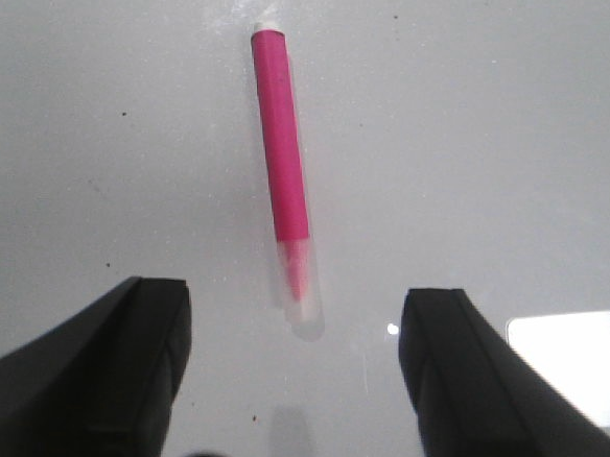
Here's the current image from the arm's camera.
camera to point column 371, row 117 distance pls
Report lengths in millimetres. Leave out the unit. 235
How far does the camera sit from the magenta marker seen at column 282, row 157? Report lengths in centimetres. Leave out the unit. 22
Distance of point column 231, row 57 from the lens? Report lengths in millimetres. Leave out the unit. 239
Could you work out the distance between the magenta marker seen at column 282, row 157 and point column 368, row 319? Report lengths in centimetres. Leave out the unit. 8
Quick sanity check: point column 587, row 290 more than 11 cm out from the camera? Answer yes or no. Yes
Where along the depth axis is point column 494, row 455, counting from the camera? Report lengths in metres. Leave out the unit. 0.07
